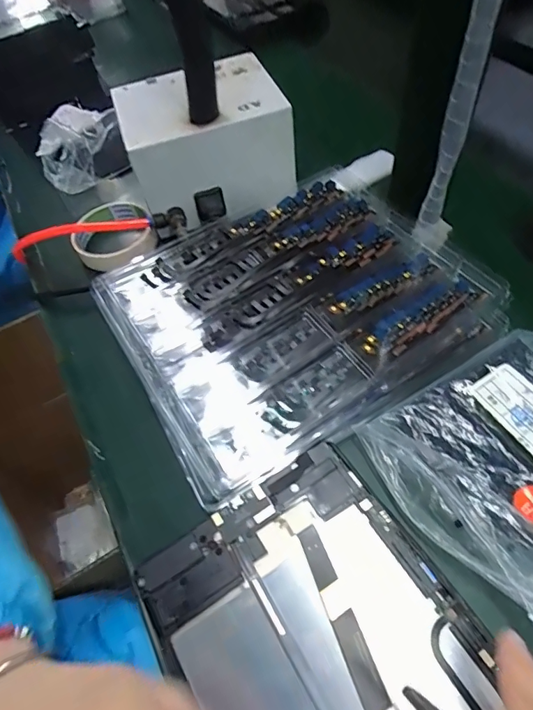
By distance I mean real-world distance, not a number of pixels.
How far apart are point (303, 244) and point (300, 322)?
0.276 feet

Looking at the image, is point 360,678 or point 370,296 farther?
point 370,296

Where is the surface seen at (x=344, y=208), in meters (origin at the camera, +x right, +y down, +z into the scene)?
(0.074, -0.138, 0.417)

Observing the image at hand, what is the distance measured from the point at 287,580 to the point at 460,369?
200 millimetres

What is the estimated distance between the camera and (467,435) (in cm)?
31.1

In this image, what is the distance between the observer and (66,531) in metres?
0.891

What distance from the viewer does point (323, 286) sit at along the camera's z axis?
0.366m

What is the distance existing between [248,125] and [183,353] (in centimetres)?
22.2

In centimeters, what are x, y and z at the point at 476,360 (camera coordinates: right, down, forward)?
(16.4, 0.4, 34.6)

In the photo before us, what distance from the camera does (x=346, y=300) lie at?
365 mm

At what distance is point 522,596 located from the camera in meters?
0.239

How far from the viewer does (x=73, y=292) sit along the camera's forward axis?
429mm

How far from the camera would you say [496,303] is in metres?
0.349

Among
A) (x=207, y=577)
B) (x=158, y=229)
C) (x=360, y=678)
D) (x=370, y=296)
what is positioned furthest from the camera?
(x=158, y=229)

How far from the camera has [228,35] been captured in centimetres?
74.6

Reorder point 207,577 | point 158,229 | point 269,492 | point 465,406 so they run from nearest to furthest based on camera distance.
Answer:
1. point 207,577
2. point 269,492
3. point 465,406
4. point 158,229

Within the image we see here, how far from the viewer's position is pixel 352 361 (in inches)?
12.98

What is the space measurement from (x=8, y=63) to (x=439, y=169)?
64.6 centimetres

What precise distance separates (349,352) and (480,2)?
0.763 ft

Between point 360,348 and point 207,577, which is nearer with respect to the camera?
point 207,577

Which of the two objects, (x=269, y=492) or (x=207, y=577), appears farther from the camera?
(x=269, y=492)

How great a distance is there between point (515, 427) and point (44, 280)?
49.2cm

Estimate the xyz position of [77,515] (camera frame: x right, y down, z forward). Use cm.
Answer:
(-38.6, 32.7, 90.4)
